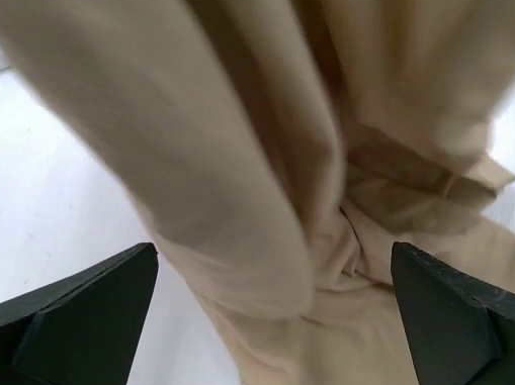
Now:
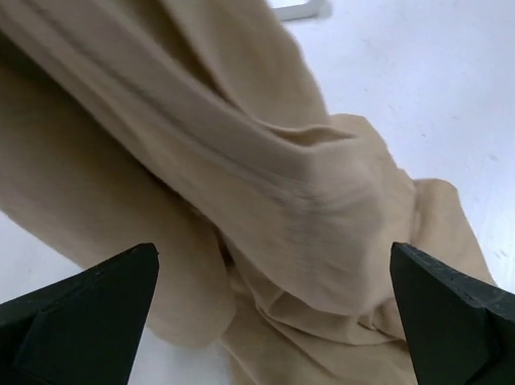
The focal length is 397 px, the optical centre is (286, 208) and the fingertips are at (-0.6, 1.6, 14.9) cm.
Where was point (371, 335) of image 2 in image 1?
[355, 281]
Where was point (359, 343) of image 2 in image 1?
[344, 288]
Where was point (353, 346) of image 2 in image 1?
[337, 293]
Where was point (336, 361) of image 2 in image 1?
[322, 309]
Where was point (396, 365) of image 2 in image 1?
[382, 306]
